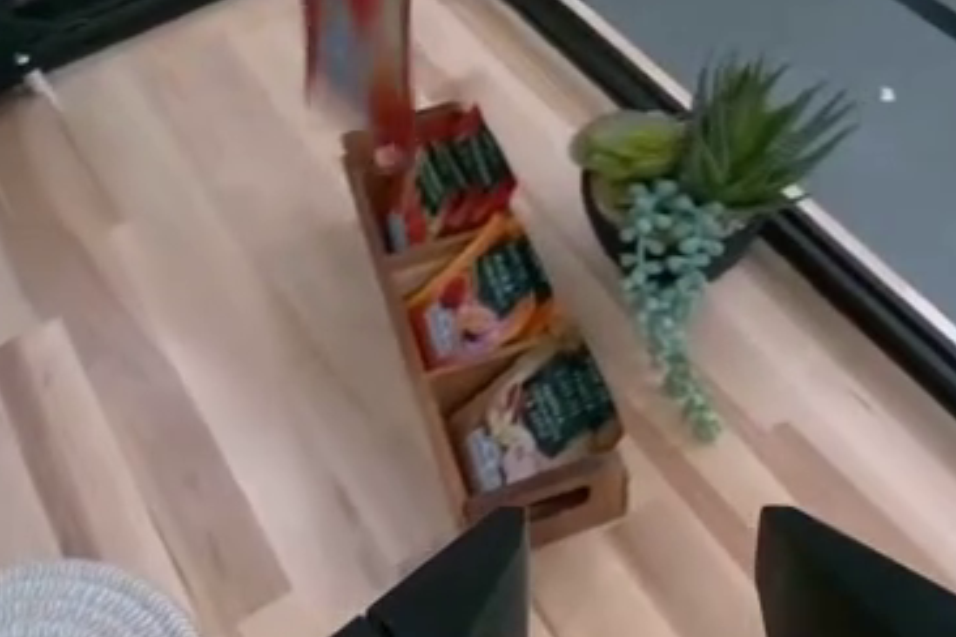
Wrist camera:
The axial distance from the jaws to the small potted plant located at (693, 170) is 317 mm.
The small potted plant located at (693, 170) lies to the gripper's right.
